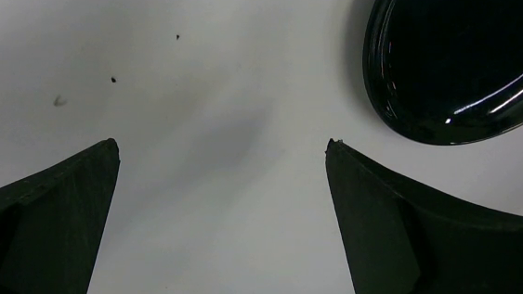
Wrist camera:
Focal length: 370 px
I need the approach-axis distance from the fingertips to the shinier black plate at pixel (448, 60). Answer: Around 6.6 cm to go.
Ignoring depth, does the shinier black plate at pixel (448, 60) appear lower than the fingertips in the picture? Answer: No.
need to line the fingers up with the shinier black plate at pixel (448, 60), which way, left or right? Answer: The answer is right.
